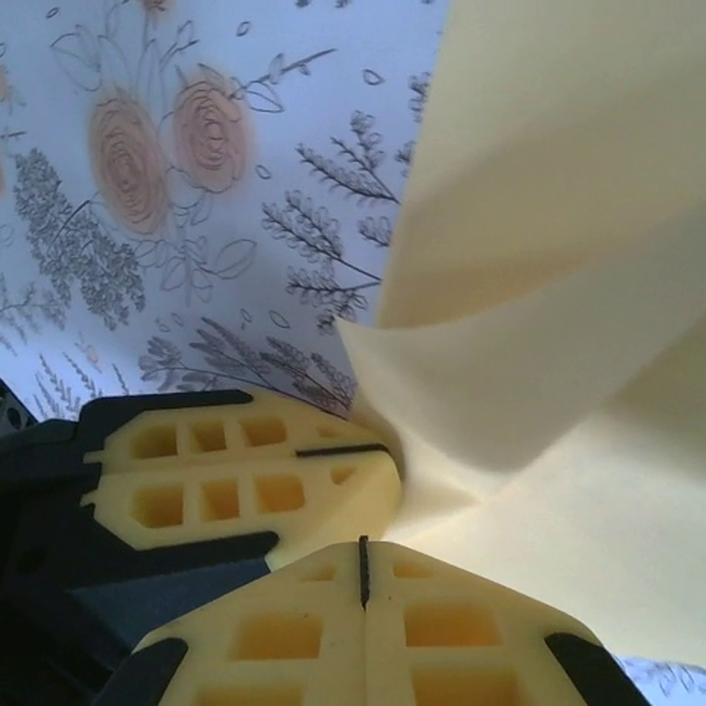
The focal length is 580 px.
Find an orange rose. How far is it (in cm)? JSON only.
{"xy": [122, 136], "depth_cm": 16.4}
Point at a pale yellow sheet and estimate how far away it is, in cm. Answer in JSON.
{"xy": [619, 161], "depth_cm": 8.6}
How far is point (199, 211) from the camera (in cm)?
15.5
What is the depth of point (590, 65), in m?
0.084
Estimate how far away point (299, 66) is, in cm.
11.7
